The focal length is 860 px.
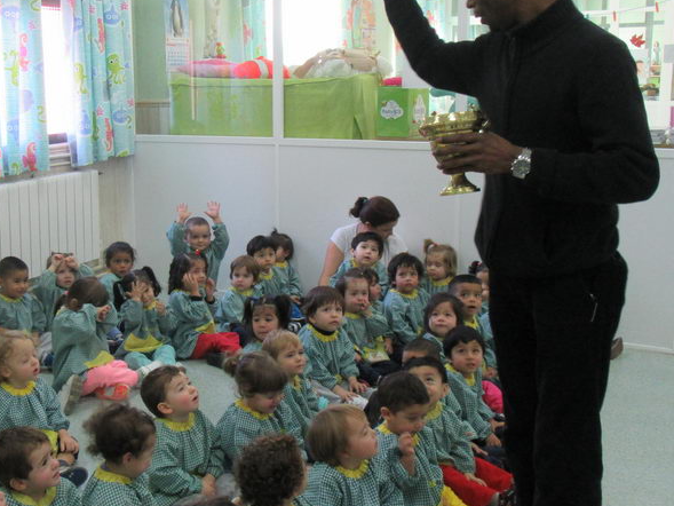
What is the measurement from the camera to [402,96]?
4.71 m

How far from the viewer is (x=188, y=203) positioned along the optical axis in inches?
209

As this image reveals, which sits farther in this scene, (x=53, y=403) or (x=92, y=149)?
(x=92, y=149)

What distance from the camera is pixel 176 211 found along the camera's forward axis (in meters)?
5.29

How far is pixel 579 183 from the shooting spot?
1.64 m

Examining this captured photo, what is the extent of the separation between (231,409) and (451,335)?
2.81 feet

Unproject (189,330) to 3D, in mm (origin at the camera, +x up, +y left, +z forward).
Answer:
(-369, 706, 4050)

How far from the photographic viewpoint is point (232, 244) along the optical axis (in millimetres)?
5235

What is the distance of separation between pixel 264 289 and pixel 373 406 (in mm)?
1932

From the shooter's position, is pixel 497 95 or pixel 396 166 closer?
pixel 497 95

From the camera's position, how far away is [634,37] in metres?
4.21

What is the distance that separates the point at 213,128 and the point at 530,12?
3645mm

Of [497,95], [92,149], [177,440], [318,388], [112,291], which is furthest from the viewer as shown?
[92,149]

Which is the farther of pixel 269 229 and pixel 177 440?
pixel 269 229

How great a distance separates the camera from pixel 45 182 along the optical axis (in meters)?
4.68

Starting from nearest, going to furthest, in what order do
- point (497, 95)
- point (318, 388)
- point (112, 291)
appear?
1. point (497, 95)
2. point (318, 388)
3. point (112, 291)

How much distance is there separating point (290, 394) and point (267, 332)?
2.34 feet

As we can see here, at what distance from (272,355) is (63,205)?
8.15 ft

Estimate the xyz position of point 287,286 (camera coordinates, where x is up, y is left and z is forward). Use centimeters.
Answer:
(-18, 27, 467)

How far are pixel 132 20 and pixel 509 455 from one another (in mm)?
4168

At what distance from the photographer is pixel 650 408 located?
356 centimetres

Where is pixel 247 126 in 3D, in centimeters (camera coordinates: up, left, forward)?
(76, 54, 512)

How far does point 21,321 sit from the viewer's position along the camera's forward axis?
3783mm
